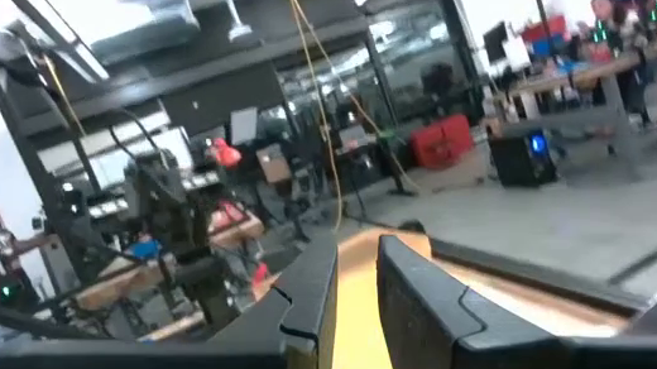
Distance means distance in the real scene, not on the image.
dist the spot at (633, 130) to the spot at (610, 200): 80 centimeters
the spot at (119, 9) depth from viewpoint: 369 centimeters
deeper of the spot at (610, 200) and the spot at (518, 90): The spot at (518, 90)
